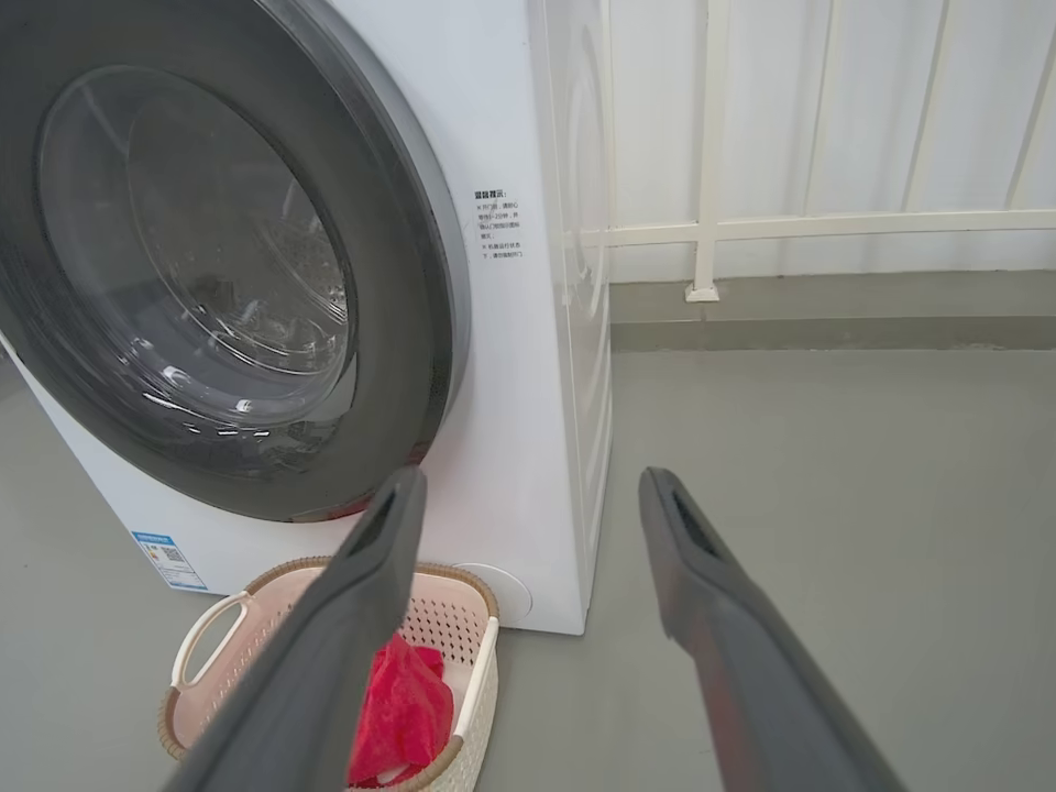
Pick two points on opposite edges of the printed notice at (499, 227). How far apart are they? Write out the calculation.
Real size ≈ 4.5 cm
Edges: (496, 190), (502, 259)
Apparent size = sqrt((502 - 496)^2 + (259 - 190)^2) = 69 px
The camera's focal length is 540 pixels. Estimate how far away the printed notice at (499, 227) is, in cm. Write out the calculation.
Depth = focal length * real size / apparent size = 540 * 4.5 / 69 = 35.2 cm
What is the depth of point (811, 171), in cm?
105.1
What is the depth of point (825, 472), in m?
0.78
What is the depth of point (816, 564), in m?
0.64
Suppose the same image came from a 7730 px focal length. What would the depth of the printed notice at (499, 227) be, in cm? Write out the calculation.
Depth = focal length * real size / apparent size = 7730 * 4.5 / 69 = 504.1 cm
